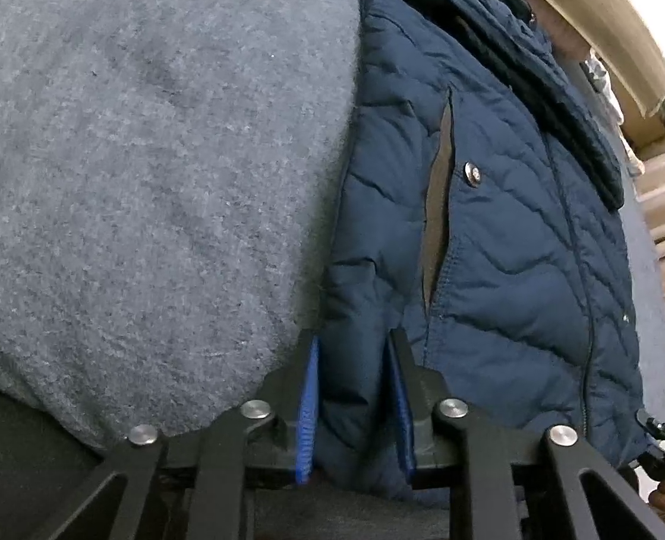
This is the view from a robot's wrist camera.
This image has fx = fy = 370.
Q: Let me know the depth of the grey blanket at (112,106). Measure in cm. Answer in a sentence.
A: In camera coordinates, the grey blanket at (112,106) has a depth of 11.6 cm.
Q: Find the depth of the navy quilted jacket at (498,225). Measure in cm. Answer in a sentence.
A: The navy quilted jacket at (498,225) is at a depth of 21.0 cm.
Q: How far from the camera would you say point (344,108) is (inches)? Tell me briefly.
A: Point (344,108) is at a depth of 7.2 in.
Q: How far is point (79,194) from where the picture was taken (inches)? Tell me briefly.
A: The depth of point (79,194) is 4.1 in.
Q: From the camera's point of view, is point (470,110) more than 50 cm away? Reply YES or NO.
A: NO.
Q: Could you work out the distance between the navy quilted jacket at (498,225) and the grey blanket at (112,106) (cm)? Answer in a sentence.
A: The direct distance between the navy quilted jacket at (498,225) and the grey blanket at (112,106) works out to 21.8 cm.
